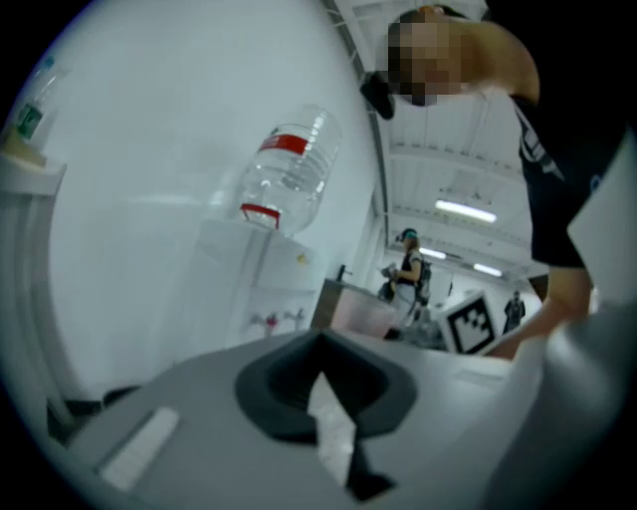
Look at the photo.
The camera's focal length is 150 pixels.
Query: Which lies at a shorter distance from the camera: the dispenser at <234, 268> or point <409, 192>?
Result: The dispenser at <234, 268>
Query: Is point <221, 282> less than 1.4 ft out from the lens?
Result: Yes
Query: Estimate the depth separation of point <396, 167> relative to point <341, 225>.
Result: 2.6 ft
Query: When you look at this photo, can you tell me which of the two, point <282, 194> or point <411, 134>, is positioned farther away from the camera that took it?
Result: Point <411, 134>
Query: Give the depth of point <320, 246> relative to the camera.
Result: 3.7 ft
